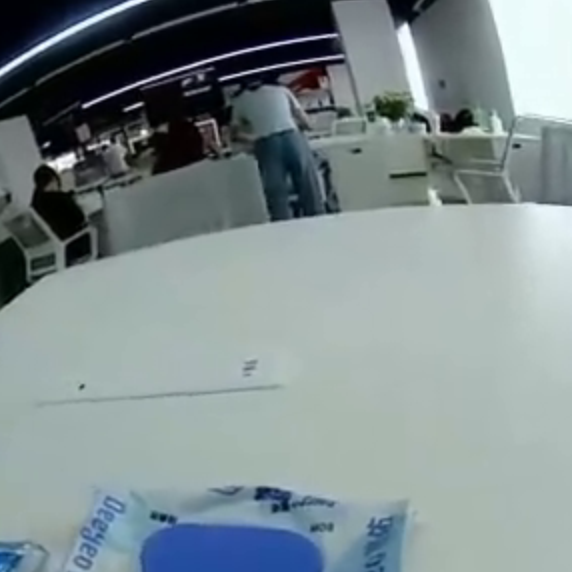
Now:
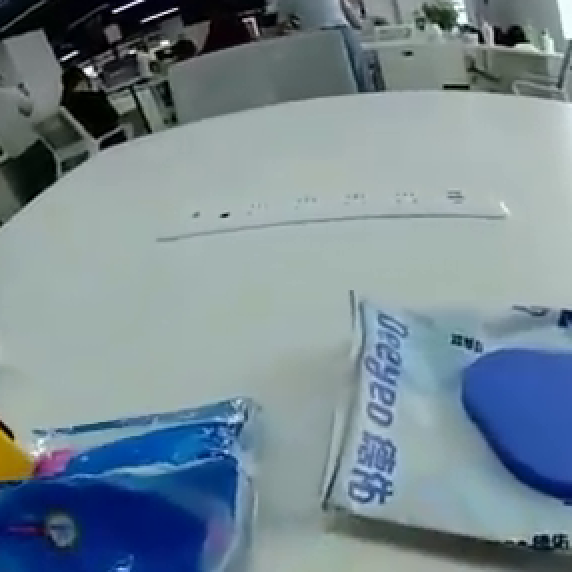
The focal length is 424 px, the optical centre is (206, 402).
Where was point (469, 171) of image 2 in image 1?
[288, 331]
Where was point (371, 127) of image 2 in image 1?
[241, 276]
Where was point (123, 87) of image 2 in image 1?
[91, 187]
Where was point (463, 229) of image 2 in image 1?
[236, 405]
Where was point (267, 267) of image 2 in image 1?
[88, 441]
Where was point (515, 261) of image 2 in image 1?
[260, 436]
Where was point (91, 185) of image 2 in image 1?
[22, 322]
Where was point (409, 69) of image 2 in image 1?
[358, 165]
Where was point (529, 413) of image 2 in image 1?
[173, 571]
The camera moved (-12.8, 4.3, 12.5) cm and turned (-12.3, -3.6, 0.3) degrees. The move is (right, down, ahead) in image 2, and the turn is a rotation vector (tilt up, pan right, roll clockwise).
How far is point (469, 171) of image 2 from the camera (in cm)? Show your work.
In image 1: (288, 331)
Lens distortion: too large to triangulate
Estimated depth ≈ 29.3 cm
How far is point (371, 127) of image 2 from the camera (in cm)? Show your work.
In image 1: (241, 276)
Lens distortion: too large to triangulate
Estimated depth ≈ 44.3 cm
